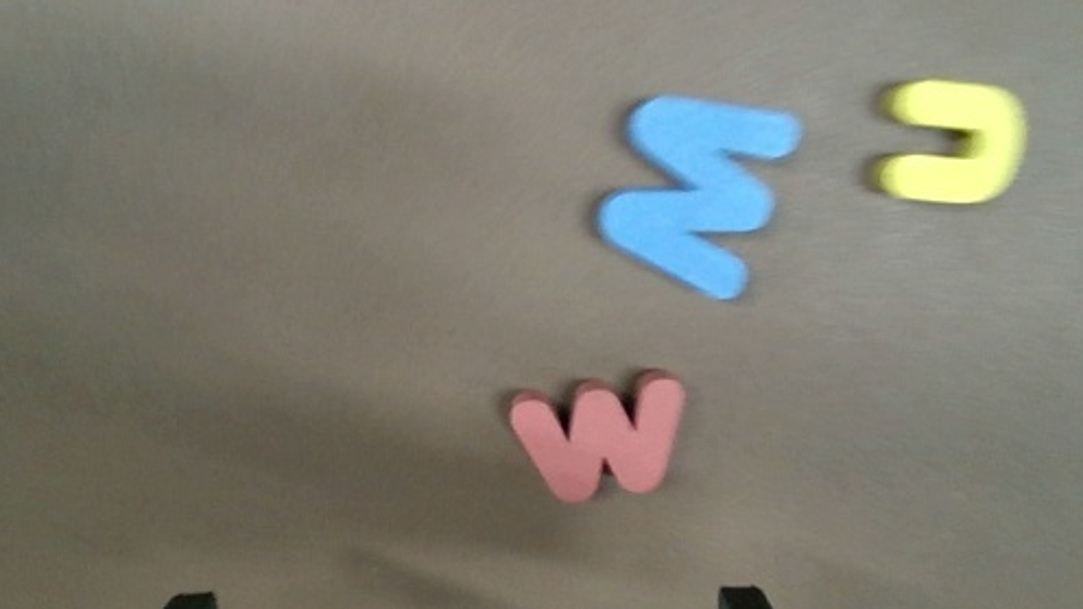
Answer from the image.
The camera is 17 centimetres above the table.
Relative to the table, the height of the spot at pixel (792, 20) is 0 centimetres.
